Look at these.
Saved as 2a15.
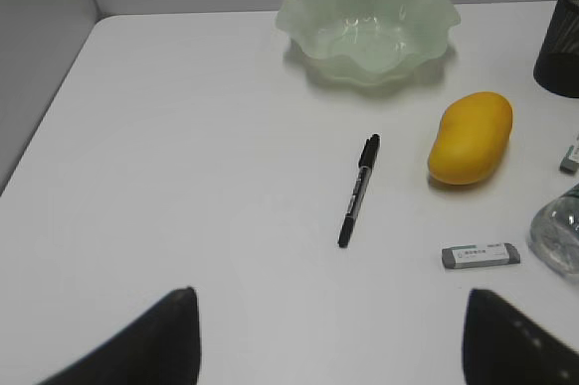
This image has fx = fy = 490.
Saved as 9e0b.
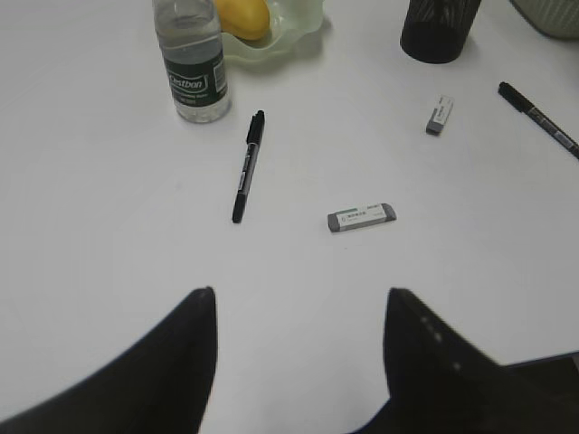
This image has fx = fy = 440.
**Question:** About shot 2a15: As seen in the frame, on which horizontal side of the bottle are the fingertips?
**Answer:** Left.

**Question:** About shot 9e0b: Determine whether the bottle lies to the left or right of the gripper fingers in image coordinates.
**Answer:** Left.

